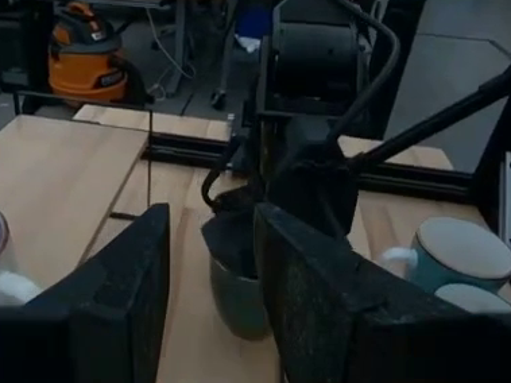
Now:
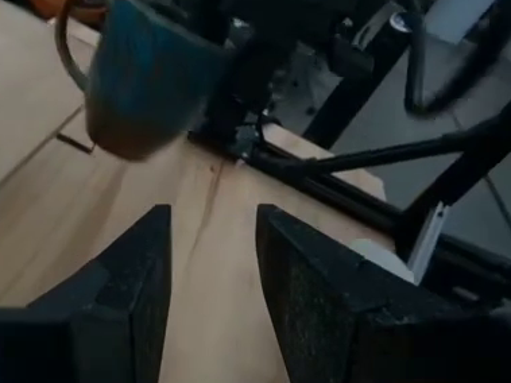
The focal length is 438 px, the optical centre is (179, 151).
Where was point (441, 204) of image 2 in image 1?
[509, 154]
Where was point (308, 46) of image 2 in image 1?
moved
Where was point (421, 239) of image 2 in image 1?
[503, 196]
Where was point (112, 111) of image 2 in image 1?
moved
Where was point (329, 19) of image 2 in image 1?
moved
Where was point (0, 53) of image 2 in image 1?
[40, 162]
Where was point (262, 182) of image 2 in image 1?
hidden
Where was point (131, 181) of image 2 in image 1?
[193, 235]
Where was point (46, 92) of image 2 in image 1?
[88, 183]
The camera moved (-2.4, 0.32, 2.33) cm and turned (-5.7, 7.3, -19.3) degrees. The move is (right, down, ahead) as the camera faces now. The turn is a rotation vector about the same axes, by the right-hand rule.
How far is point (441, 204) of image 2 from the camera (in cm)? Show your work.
Match in image 1: (509, 154)
Lens distortion: too large to triangulate
Estimated depth ≈ 69.9 cm
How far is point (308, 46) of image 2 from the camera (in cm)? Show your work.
Match in image 1: it moved, so can't triangulate
Estimated depth ≈ 29.2 cm
